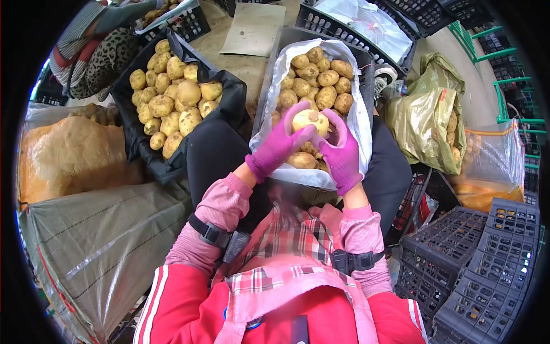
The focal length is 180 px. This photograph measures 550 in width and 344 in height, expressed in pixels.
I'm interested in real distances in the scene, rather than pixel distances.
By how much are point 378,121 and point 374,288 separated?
51.1cm

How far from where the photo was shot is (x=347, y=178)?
0.298m

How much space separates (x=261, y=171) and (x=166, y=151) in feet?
1.179

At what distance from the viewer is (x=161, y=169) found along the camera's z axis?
1.365 feet

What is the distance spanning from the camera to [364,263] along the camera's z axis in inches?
11.61

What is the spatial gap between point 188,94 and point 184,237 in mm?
414

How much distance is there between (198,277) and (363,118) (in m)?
0.563

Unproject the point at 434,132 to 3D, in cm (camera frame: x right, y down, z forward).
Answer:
(44.4, -15.4, 35.4)

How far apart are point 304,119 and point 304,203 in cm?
47.9

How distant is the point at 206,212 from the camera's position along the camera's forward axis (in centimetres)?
29.1

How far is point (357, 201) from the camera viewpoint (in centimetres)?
30.8

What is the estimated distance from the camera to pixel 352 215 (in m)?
0.316

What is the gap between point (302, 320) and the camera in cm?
19.0

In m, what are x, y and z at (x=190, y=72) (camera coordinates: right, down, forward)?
(-0.289, -0.353, 0.410)

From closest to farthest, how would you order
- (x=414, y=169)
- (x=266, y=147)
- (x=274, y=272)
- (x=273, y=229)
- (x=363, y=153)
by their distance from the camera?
(x=274, y=272) → (x=266, y=147) → (x=273, y=229) → (x=363, y=153) → (x=414, y=169)

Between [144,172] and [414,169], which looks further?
[144,172]

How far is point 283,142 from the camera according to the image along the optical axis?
29.3cm

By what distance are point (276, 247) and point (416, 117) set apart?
0.589 metres

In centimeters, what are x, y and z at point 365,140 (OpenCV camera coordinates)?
(24.0, -13.1, 45.8)

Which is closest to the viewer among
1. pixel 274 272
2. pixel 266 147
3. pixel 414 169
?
pixel 274 272

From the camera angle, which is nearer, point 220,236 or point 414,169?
point 220,236

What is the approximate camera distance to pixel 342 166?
296 millimetres

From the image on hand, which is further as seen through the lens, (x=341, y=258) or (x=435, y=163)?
(x=435, y=163)
